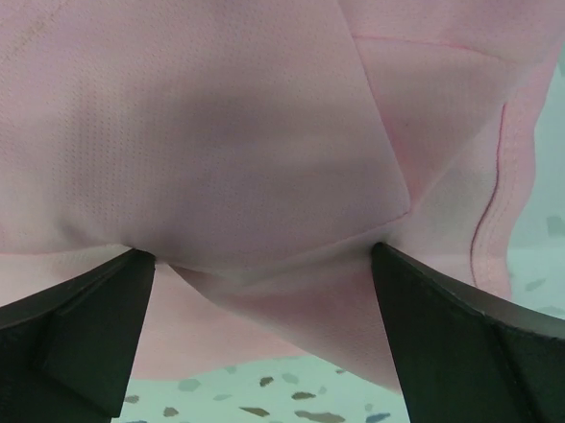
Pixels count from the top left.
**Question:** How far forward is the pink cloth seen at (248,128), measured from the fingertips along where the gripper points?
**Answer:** The axial distance from the jaws to the pink cloth seen at (248,128) is 16 mm.

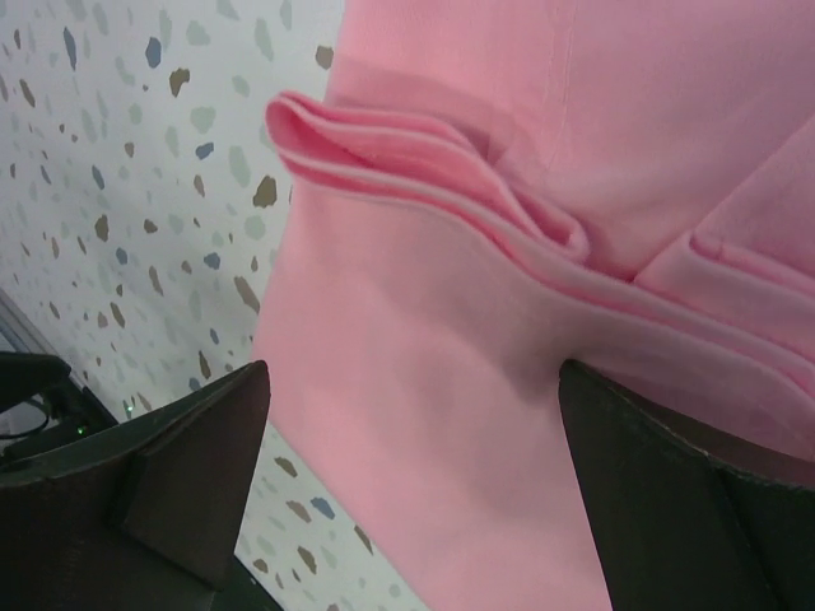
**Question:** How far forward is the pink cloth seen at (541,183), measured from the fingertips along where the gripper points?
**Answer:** The axial distance from the jaws to the pink cloth seen at (541,183) is 27 mm.

